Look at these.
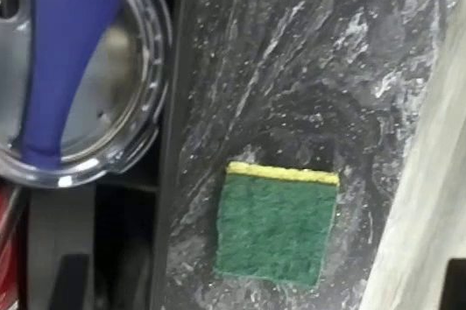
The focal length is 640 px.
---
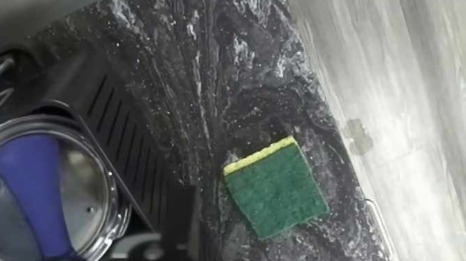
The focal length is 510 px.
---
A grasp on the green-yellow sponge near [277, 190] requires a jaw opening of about 7.4 centimetres.
